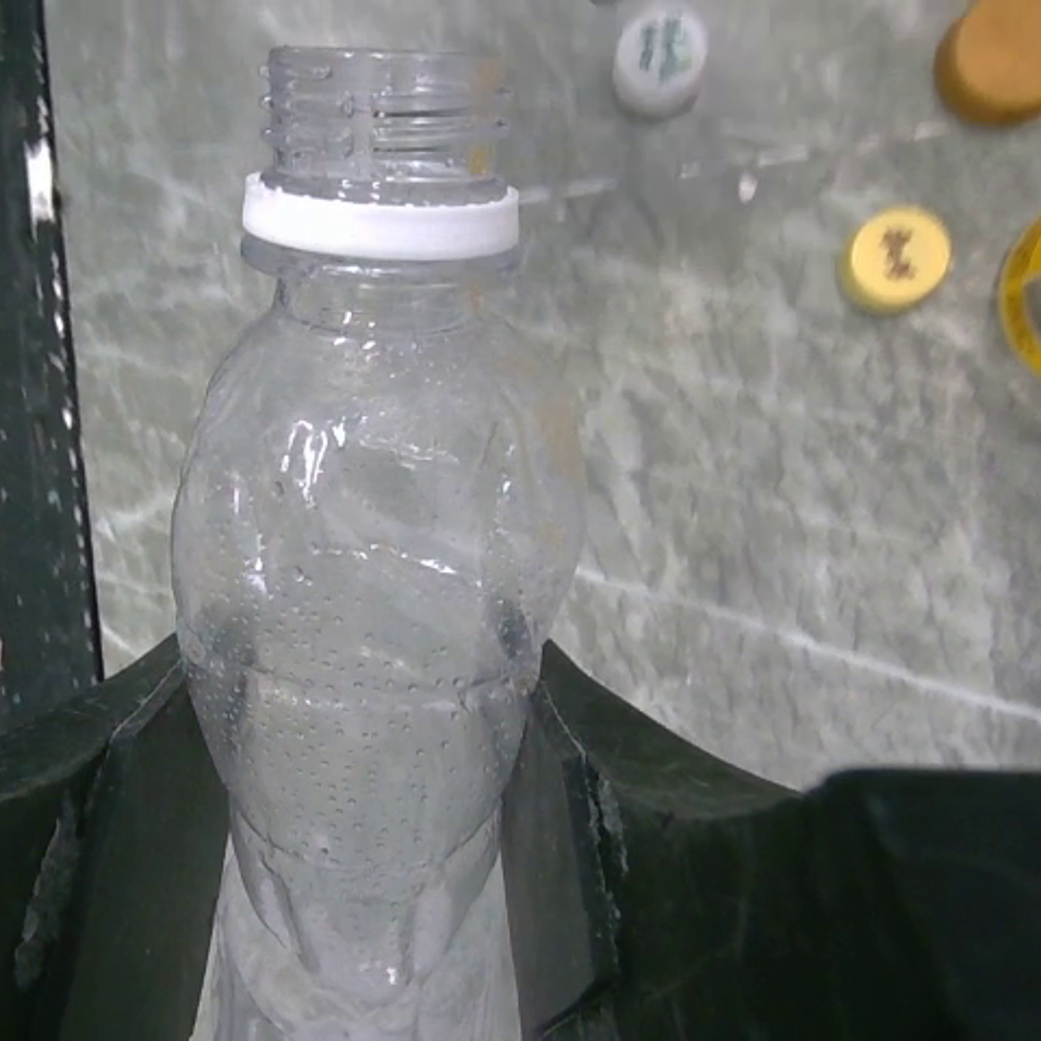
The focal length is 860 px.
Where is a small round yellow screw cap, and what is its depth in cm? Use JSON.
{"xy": [896, 254], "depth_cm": 26.4}
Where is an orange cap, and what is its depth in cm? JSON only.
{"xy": [1003, 63], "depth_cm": 25.7}
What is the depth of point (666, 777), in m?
0.075
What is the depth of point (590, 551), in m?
0.297
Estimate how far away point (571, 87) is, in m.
0.295
